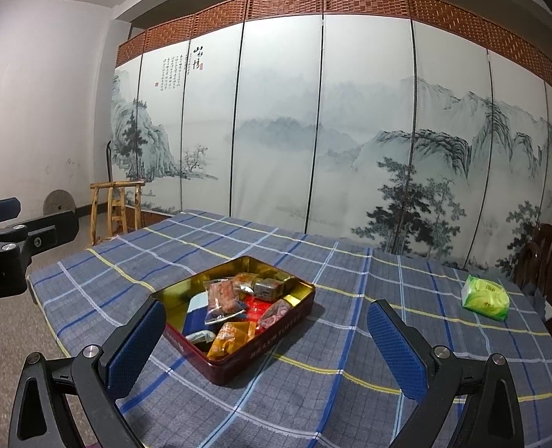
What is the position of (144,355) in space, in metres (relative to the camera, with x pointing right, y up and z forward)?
(-0.053, -0.053, 0.075)

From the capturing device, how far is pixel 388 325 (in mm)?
90

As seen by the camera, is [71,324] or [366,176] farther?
[366,176]

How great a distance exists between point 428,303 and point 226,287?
439 mm

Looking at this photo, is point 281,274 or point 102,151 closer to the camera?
point 281,274

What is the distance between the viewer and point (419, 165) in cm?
99.7

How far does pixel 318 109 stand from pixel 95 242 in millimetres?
1534

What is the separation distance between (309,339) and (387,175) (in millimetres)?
979

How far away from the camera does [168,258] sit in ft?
1.774

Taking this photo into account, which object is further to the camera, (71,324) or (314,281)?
(314,281)

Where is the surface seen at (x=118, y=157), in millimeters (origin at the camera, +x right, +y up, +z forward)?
(-1465, 634, 1835)

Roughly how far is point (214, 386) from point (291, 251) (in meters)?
0.453

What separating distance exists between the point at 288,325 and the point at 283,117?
3.734ft

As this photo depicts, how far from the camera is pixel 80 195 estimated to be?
2.394 meters

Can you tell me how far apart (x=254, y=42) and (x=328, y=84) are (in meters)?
0.543

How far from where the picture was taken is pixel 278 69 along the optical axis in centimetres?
113.8

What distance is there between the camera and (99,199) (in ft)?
8.719

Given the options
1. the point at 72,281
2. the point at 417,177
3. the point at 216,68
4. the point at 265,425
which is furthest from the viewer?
the point at 216,68

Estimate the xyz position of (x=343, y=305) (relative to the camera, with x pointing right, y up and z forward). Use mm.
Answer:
(134, -159, 437)

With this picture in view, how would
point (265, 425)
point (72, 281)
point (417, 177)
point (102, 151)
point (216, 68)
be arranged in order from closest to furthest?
point (265, 425) → point (72, 281) → point (417, 177) → point (216, 68) → point (102, 151)

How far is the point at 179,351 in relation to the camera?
0.930 feet

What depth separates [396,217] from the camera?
1107 millimetres

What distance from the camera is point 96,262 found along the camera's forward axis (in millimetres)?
470
